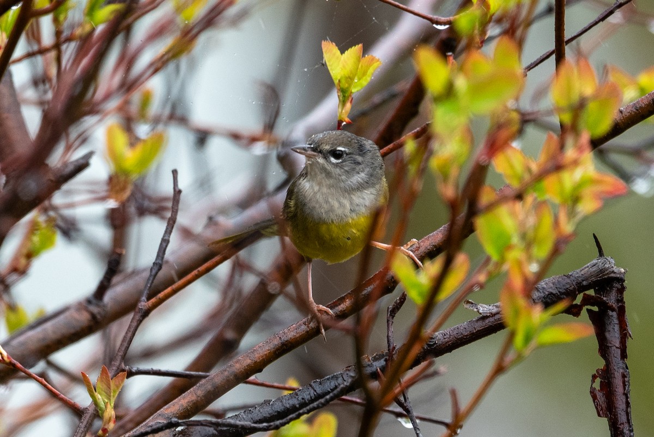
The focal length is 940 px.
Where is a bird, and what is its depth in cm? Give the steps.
Location: (333, 203)
Edges: (309, 306), (358, 136)
Span in the image = √((358 - 309)² + (306 - 136)²) = 177 px
True span ≈ 8.0 cm
Depth = focal length · true span / span in the image = 940 · 8.0 / 177 = 42.5 cm
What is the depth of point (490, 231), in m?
0.222
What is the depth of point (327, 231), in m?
0.405
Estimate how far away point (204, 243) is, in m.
0.417
